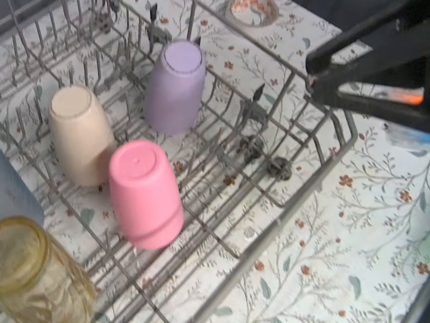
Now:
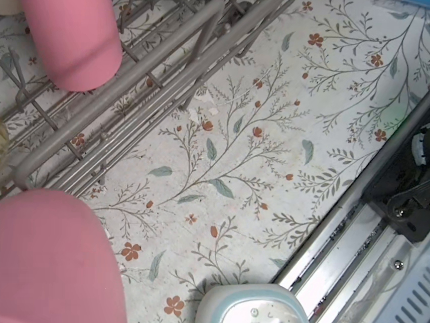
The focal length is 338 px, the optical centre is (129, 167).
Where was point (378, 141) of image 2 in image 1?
[422, 274]
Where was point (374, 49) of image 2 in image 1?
[401, 186]
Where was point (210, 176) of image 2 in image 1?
[268, 315]
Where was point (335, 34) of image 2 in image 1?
[363, 175]
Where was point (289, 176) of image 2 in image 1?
[342, 313]
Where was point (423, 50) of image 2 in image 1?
out of view
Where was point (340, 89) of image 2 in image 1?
[376, 225]
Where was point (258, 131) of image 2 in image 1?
[306, 269]
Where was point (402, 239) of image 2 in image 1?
out of view
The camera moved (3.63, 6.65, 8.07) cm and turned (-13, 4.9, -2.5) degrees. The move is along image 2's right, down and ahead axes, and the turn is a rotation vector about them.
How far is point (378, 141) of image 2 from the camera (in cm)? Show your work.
Same point in image 1: (422, 274)
Lens distortion: small, but non-square pixels can throw off triangulation
Depth: about 38.7 cm
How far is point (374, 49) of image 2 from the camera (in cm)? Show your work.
Same point in image 1: (401, 186)
Lens distortion: small, but non-square pixels can throw off triangulation
Depth: about 41.8 cm
